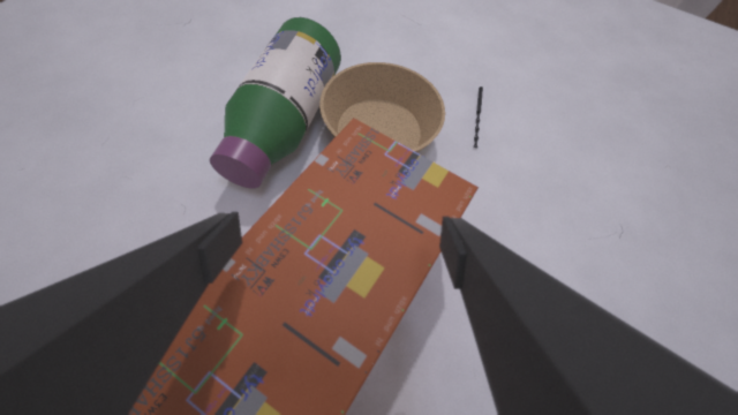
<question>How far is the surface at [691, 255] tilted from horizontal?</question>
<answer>Approx. 0 degrees.</answer>
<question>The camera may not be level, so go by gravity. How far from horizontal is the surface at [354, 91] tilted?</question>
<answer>Approx. 68 degrees.</answer>
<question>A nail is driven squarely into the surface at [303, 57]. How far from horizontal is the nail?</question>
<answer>Approx. 63 degrees.</answer>
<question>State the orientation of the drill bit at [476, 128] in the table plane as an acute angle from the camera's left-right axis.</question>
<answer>Approx. 78 degrees.</answer>
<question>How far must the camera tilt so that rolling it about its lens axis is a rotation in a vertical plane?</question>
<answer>Approx. 61 degrees.</answer>
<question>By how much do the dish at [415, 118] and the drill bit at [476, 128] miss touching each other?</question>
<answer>Approx. 0.034m.</answer>
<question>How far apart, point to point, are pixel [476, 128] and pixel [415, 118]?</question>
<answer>Approx. 0.045m.</answer>
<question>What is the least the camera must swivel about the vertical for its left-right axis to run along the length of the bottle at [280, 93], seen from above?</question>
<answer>Approx. 73 degrees.</answer>
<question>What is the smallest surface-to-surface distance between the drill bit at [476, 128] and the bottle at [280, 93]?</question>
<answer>Approx. 0.106m.</answer>
